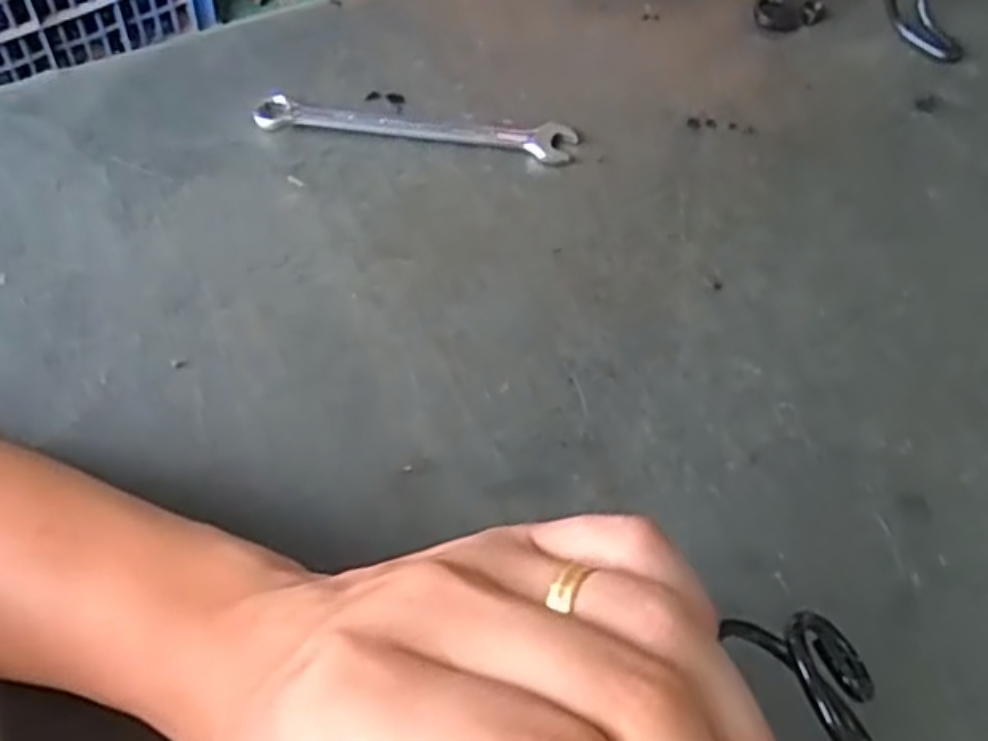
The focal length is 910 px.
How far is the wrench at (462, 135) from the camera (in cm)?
48.1
